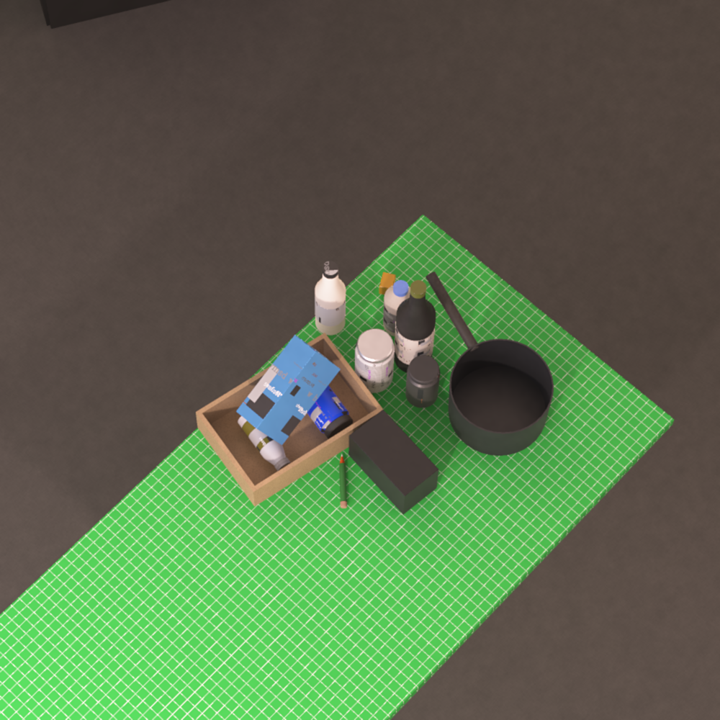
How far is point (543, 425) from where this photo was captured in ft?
14.303

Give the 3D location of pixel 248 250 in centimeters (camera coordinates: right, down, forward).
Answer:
(-27.6, -27.3, 560.3)

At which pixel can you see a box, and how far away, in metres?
(288, 390), 4.234 metres

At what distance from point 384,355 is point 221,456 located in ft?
1.223

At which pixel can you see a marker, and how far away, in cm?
[343, 483], 433.4 cm

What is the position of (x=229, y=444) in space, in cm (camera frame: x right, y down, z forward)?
(-25.4, 16.4, 437.6)

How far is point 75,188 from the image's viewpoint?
5.672 meters

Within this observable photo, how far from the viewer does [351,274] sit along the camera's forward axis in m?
5.577

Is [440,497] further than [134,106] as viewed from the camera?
No

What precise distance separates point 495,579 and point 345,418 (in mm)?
420

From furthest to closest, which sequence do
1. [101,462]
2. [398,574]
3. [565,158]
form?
[565,158] → [101,462] → [398,574]

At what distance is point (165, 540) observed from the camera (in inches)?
169.04

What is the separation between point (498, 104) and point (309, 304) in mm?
752

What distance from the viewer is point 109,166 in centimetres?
569.9

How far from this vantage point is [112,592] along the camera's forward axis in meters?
4.248

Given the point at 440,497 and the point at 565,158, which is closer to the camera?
the point at 440,497

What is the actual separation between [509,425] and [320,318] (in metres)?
0.425

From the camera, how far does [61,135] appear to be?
573.6 centimetres

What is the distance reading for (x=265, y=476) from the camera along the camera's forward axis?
434.9 centimetres
